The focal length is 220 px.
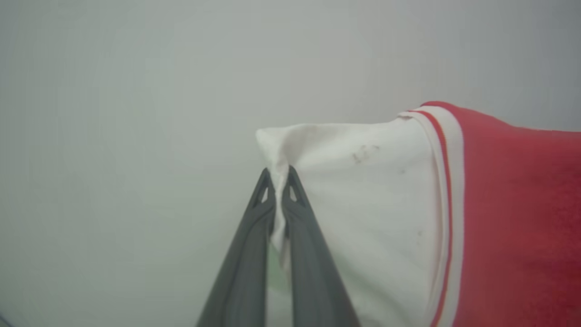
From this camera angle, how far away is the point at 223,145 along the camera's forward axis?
1.203ft

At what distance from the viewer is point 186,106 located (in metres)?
0.33

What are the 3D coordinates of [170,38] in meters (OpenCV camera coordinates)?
(-0.171, -0.169, 0.312)

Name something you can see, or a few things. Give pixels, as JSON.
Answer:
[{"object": "pale wall", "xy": [135, 114]}]

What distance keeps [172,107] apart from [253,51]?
146 mm

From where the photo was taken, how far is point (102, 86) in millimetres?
295

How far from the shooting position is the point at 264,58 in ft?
1.12

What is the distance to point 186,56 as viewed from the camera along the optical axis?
315 mm

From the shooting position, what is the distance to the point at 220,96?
0.34m

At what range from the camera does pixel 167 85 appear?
315 millimetres

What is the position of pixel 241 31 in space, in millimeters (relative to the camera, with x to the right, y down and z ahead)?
(-71, -184, 325)

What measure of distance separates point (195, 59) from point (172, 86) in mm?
51

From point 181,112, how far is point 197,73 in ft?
0.20

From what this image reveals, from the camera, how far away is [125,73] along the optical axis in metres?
0.30
